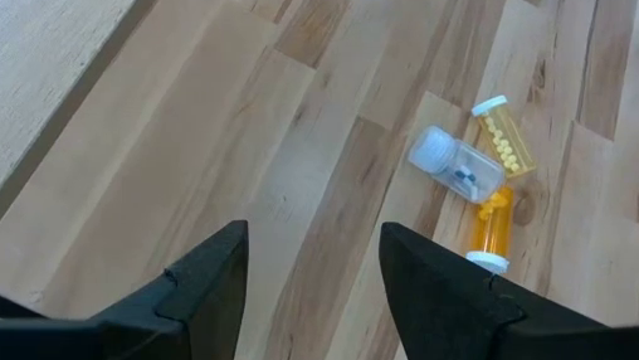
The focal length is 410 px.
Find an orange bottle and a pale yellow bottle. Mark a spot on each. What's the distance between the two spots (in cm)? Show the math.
Orange bottle: at (488, 224), depth ≈ 30.1 cm
Pale yellow bottle: at (503, 140), depth ≈ 32.8 cm
Gap across the image ≈ 7.0 cm
Depth gap = 32.8 − 30.1 = 2.7 cm
Distance = √(gap across the image² + depth gap²) = √(7.0² + 2.7²) = 7.5 cm
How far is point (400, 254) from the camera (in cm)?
9.0
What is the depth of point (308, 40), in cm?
33.0
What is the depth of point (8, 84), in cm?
13.1
